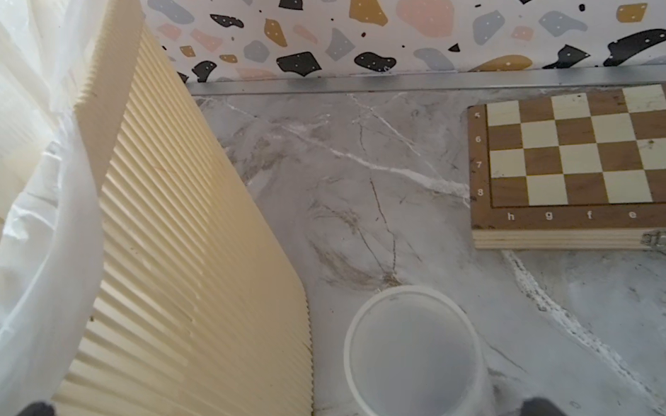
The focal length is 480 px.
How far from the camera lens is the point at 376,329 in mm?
212

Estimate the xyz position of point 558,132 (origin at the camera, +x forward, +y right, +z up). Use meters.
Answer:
(0.402, 0.181, 0.060)

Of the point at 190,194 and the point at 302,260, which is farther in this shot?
the point at 302,260

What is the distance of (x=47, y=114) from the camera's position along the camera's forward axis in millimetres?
297

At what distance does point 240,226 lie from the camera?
0.290 metres

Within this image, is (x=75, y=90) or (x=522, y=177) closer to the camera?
(x=75, y=90)

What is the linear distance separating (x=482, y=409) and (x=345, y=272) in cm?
24.2

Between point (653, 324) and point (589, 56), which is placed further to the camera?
point (589, 56)

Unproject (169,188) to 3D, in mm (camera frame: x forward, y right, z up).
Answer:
(203, -72, 9)

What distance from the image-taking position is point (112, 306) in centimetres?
16.0

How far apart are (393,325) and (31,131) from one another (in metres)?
0.269

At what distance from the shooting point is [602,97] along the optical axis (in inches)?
15.96

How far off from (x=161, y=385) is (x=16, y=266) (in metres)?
0.089

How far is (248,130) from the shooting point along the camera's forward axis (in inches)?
22.09

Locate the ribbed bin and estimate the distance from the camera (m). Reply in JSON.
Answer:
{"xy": [192, 321], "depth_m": 0.212}

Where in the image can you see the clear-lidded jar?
(417, 364)

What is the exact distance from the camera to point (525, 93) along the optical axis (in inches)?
18.33

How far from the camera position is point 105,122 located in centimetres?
15.8

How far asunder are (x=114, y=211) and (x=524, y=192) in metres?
0.316
